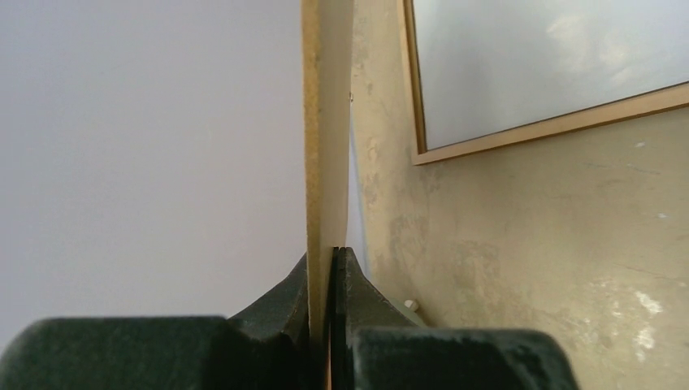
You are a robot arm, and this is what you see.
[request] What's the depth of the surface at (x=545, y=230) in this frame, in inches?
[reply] 16.5
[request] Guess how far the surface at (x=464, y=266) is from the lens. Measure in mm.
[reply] 517
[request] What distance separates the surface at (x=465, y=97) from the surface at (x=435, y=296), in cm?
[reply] 31.3
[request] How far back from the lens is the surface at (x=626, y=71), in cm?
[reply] 34.6
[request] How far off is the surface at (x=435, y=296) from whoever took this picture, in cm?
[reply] 56.6
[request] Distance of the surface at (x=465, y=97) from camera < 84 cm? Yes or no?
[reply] Yes.
